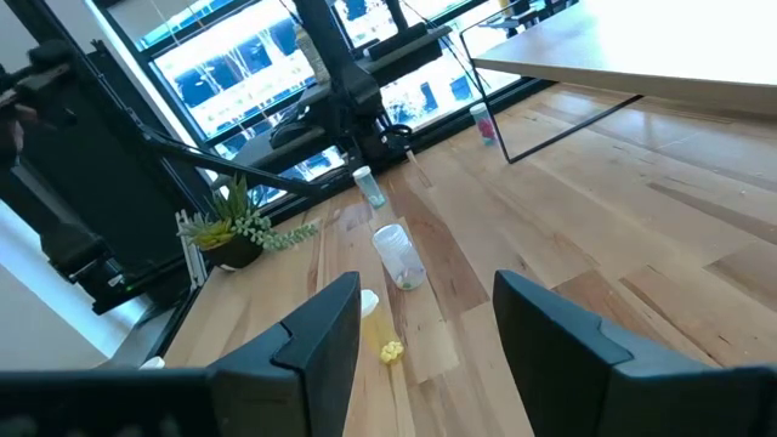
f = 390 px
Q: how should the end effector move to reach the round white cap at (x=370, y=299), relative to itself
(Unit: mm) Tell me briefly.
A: 31 millimeters left, 106 millimeters down and 163 millimeters forward in the hand's frame.
